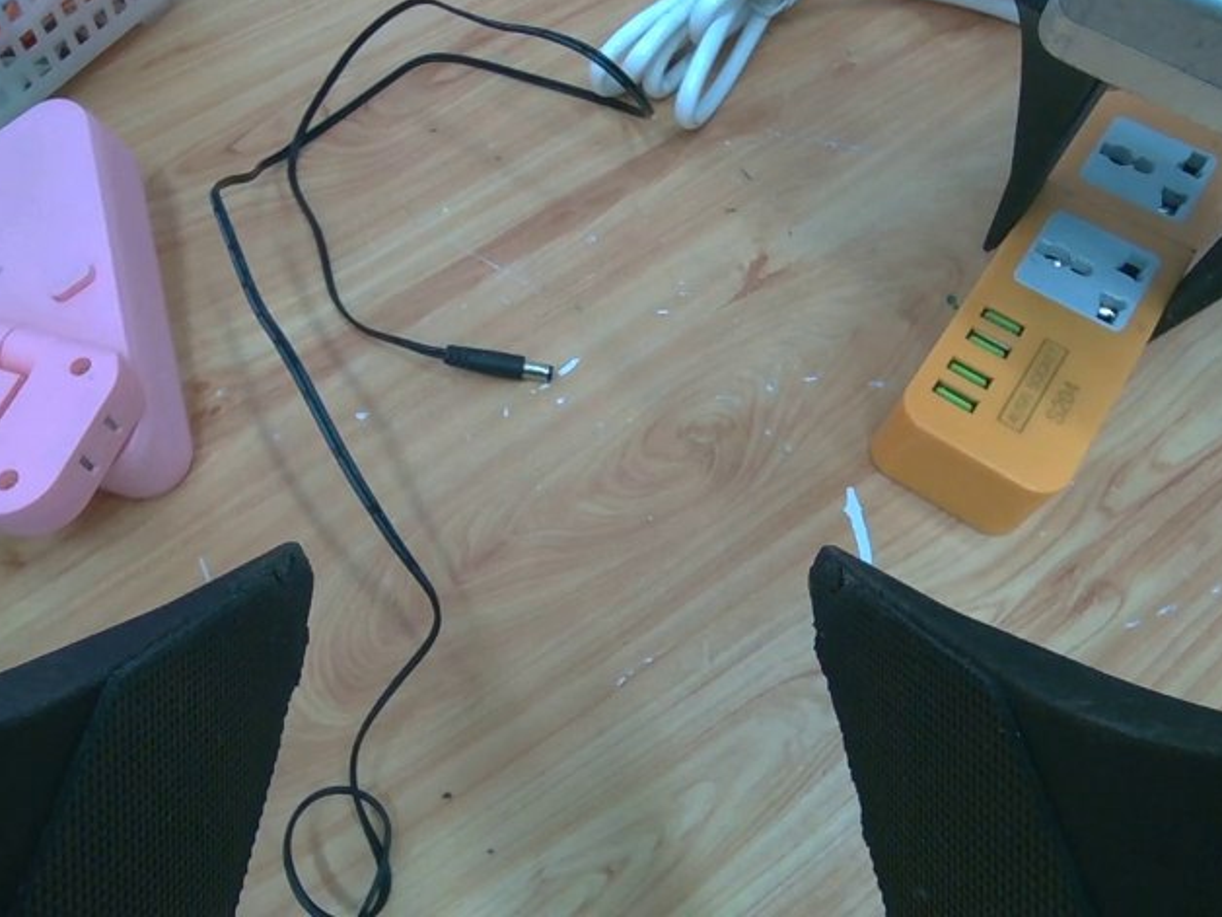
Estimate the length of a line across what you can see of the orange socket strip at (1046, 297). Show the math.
Real size ~ 4.9 cm
Edges: (990, 262), (1140, 357)
Size in pixels = sqrt((1140 - 990)**2 + (357 - 262)**2) = 178 px
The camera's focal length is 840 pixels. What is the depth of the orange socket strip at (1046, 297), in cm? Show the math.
Distance = focal length * real size / size in pixels = 840 * 4.9 / 178 = 23.1 cm
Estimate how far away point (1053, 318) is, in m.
0.243
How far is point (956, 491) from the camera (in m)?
0.241
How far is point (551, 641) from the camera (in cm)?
24.2
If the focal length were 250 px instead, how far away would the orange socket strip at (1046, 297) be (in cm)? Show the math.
Distance = focal length * real size / size in pixels = 250 * 4.9 / 178 = 6.9 cm
